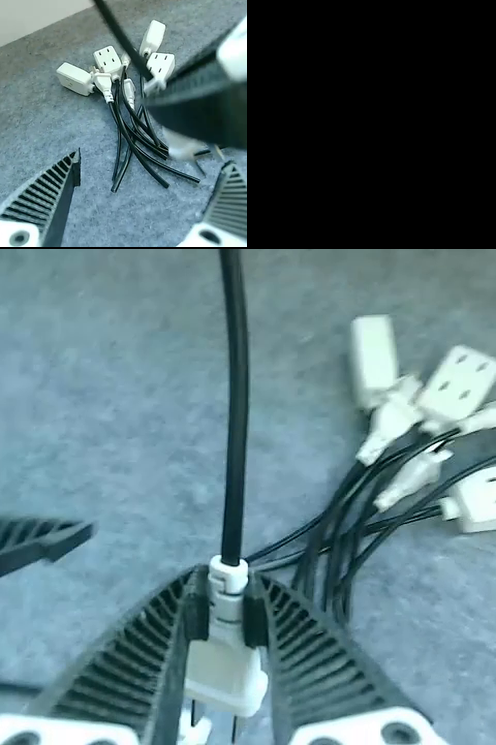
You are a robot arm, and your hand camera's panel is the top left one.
Looking at the socket near (x=75, y=79), how wide is it in mm?
31
Checking: how far is the socket near (x=75, y=79) from my camera right now in mm?
295
